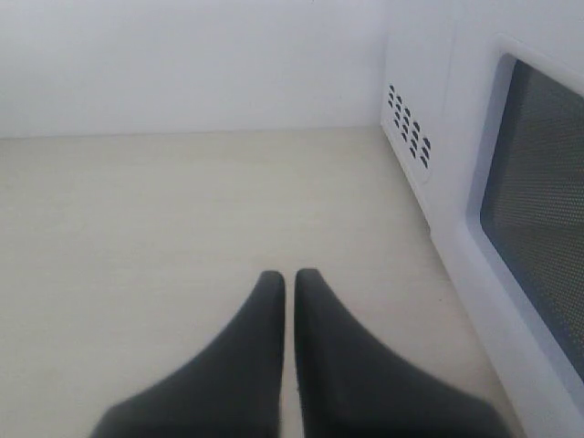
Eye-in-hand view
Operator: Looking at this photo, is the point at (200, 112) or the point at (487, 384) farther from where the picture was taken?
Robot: Farther: the point at (200, 112)
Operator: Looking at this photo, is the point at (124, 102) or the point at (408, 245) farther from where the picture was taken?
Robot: Farther: the point at (124, 102)
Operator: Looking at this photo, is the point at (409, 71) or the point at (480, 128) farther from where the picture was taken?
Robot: Farther: the point at (409, 71)
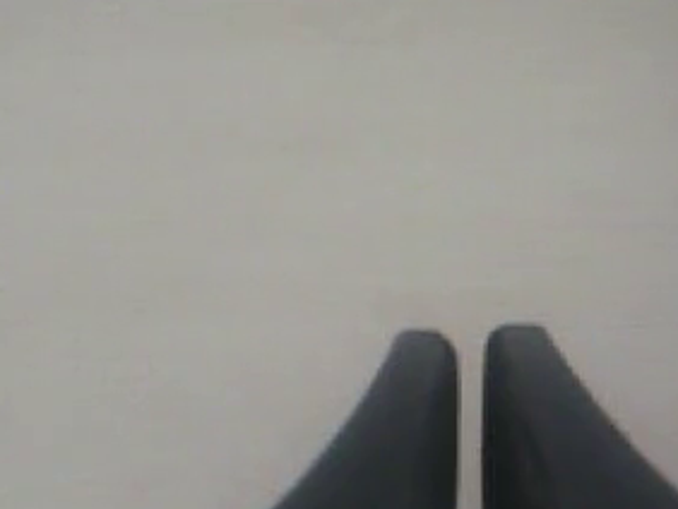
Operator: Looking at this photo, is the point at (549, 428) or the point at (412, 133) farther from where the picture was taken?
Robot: Farther: the point at (412, 133)
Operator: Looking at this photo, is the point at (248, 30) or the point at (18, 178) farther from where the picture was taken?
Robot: Farther: the point at (248, 30)
